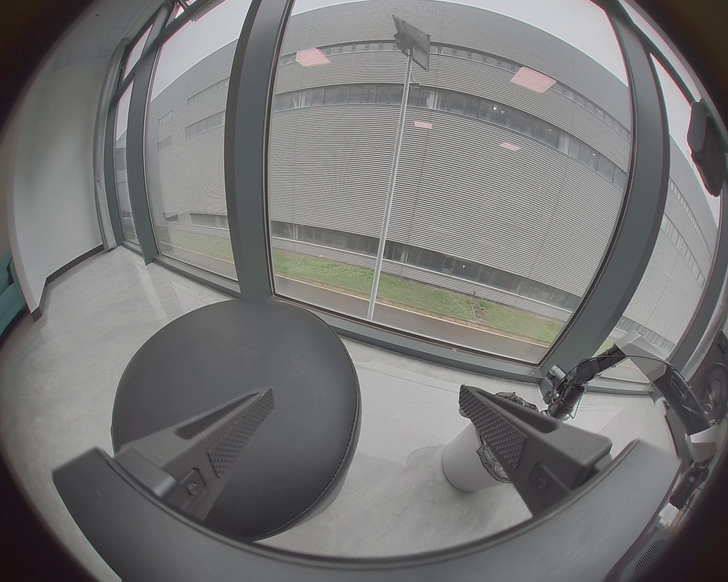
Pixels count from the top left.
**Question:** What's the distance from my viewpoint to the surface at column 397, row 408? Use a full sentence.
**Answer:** The image puts the surface at column 397, row 408 at a depth of 584 millimeters.

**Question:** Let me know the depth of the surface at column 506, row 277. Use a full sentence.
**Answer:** The range from the camera to the surface at column 506, row 277 is 593 millimeters.

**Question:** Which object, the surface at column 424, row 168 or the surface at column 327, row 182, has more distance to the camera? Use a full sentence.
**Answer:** From the camera's viewpoint, the farther of the surface at column 424, row 168 and the surface at column 327, row 182 is the surface at column 327, row 182.

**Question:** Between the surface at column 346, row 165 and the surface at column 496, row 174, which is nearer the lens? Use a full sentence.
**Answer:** Comparing the surface at column 496, row 174 with the surface at column 346, row 165, the nearer to the camera is the surface at column 496, row 174.

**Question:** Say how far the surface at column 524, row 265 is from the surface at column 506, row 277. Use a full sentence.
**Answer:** Going straight from the surface at column 524, row 265 to the surface at column 506, row 277 covers 74 millimeters.

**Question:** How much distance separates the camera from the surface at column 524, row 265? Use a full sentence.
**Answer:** The surface at column 524, row 265 appears at a camera distance of 555 millimeters.

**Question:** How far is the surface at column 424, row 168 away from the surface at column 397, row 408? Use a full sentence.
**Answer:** The distance separating the surface at column 424, row 168 and the surface at column 397, row 408 is roughly 751 millimeters.

